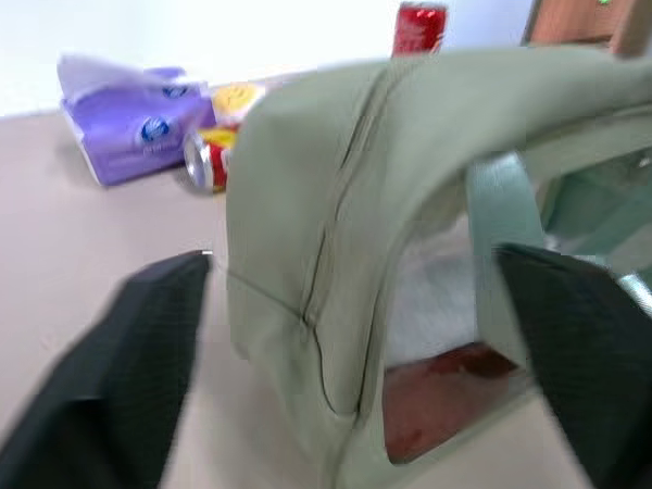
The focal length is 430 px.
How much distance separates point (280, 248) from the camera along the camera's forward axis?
139 mm

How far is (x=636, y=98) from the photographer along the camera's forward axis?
0.410ft

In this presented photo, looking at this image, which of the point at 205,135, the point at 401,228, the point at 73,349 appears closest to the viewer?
the point at 73,349

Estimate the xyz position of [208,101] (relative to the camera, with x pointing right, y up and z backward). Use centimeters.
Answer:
(-10.4, 12.7, -37.4)

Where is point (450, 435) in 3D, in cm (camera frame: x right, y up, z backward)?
(4.9, -7.5, -16.9)

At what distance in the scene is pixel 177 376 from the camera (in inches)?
3.13

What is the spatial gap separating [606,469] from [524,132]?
7.4cm

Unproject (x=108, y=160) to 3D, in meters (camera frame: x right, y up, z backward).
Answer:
(-0.182, 0.071, -0.350)

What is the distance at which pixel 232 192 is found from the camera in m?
0.15

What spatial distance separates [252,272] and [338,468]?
7.4 cm

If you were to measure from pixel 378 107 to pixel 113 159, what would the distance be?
31.3 centimetres

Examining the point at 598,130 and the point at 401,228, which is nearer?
the point at 401,228

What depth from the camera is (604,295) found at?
72 mm

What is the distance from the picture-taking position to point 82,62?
32.9cm

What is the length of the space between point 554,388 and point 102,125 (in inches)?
14.95

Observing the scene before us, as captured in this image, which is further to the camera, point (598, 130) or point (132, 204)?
point (132, 204)

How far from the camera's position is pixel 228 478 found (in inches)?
7.00

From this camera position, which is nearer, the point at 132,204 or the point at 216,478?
the point at 216,478

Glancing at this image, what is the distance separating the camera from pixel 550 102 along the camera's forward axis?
11.0 centimetres

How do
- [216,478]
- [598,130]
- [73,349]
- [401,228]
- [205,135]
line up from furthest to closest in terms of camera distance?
[205,135] → [216,478] → [598,130] → [401,228] → [73,349]

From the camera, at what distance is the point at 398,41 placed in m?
0.47

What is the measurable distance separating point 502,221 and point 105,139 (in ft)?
1.12

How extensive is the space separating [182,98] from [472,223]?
327mm
